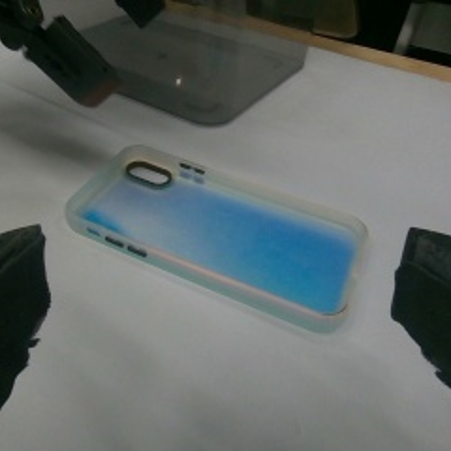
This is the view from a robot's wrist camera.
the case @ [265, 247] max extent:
15.4cm
